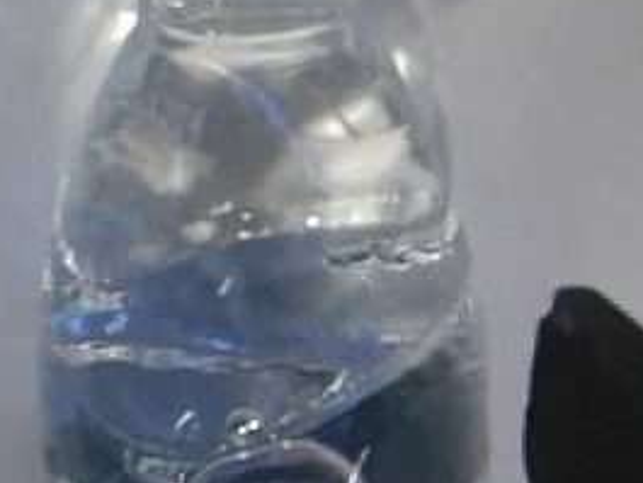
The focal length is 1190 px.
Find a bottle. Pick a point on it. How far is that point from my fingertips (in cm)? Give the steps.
Where the fingertips would meet: pixel (239, 330), depth ~ 12.1 cm
Bottle: pixel (263, 365), depth ~ 13.7 cm
Forward = object depth - fingertip depth = 13.7 - 12.1 = 1.6 cm
Right of the fingertips ~ 0.3 cm
Down from the fingertips ~ 0.7 cm
Distance = sqrt(forward**2 + right**2 + down**2) = sqrt(1.6**2 + 0.3**2 + 0.7**2) = 1.8 cm
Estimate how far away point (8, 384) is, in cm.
19.4
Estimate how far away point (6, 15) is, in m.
0.177
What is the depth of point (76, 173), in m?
0.184
